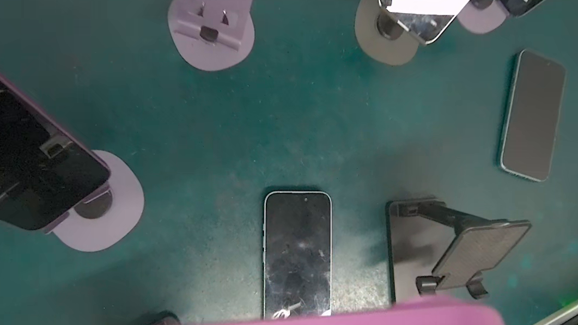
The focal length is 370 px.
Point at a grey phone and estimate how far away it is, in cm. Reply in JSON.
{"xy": [534, 105], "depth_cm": 45.9}
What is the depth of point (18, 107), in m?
0.20
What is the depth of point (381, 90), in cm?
41.4
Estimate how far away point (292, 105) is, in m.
0.39
